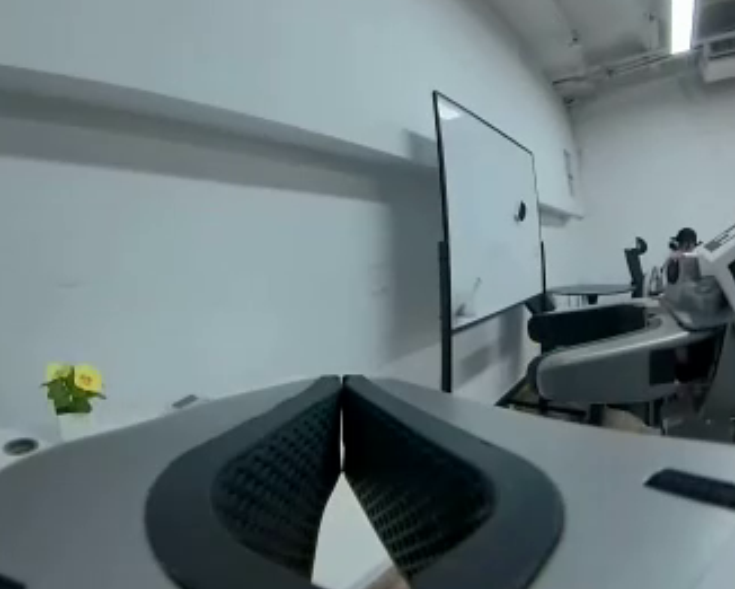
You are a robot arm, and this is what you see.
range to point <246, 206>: 0.9 m.
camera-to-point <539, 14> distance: 2.2 m.
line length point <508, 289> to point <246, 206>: 1.3 m.
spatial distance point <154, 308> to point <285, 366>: 0.5 m.
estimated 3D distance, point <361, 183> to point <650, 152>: 4.4 m.
